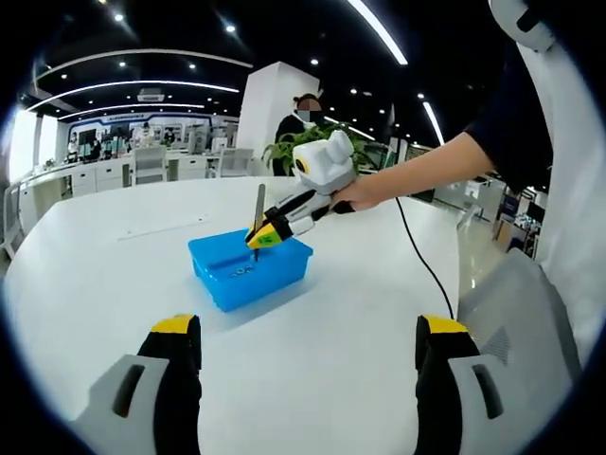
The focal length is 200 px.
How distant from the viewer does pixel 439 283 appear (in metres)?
0.357

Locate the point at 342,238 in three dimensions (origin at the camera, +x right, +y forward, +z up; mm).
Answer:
(92, 515, -27)

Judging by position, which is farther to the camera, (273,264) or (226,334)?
(273,264)

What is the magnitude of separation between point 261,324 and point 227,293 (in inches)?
2.23

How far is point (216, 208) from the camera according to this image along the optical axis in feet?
1.894

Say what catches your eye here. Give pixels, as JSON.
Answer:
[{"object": "container", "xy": [247, 269]}, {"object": "tweezers", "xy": [258, 211]}]

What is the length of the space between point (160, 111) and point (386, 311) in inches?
257.77

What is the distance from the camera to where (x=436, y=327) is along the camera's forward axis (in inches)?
3.15

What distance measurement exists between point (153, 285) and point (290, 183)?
3.315ft

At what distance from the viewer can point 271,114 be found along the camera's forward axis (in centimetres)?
291.6

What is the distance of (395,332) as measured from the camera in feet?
0.759

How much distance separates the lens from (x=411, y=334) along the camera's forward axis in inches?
8.94

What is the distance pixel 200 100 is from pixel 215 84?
1.109 meters

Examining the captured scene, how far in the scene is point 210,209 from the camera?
0.550 metres

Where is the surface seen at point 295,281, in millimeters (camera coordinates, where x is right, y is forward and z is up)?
(-18, 316, -86)

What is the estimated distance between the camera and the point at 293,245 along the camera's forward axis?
0.343 meters

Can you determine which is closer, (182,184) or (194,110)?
(182,184)

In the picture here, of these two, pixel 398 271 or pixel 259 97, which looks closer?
pixel 398 271
